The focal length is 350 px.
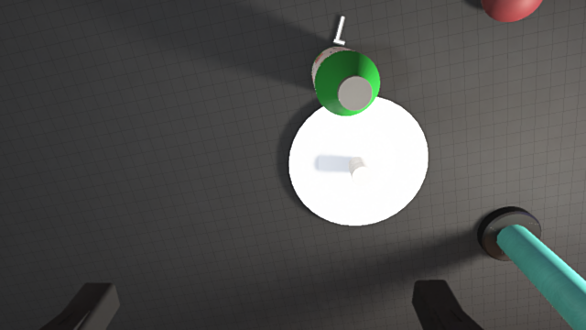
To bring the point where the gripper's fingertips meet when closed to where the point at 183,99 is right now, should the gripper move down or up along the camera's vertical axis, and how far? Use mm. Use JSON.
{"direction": "up", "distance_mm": 134}

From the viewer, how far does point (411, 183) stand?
1.737 feet

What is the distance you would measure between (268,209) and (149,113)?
9.01 inches

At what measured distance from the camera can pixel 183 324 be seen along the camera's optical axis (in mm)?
651

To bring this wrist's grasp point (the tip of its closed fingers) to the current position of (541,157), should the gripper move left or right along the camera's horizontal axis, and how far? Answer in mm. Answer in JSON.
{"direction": "right", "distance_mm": 377}

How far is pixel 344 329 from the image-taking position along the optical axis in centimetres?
64.8

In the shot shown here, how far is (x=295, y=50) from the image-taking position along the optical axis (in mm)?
478

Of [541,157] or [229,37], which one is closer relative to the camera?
[229,37]

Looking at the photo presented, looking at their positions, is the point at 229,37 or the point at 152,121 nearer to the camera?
the point at 229,37

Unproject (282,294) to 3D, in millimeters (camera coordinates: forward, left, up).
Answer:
(623, 19, -229)

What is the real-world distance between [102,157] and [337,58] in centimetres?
39.8

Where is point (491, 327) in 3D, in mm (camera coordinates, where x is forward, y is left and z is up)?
(639, -359, -294)

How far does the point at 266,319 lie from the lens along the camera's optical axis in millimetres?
644

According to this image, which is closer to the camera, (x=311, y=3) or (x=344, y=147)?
(x=311, y=3)

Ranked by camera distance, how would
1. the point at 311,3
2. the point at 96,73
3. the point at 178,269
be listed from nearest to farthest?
the point at 311,3
the point at 96,73
the point at 178,269

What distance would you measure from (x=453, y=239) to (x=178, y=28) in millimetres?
526

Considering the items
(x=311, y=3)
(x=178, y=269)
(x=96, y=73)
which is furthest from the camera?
(x=178, y=269)

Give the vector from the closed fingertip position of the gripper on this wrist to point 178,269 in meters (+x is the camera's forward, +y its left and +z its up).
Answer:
(0.497, 0.189, -0.139)

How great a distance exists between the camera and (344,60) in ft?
1.124

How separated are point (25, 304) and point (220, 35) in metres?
0.601

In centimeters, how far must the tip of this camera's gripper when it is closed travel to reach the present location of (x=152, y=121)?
46.3

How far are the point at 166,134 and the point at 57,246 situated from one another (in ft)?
0.955

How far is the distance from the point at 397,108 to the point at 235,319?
1.529 ft

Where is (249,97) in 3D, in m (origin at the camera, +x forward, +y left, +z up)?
(0.502, 0.062, 0.096)

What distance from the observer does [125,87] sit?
1.644ft

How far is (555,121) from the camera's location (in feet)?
1.656

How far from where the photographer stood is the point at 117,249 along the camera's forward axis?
59.7 centimetres
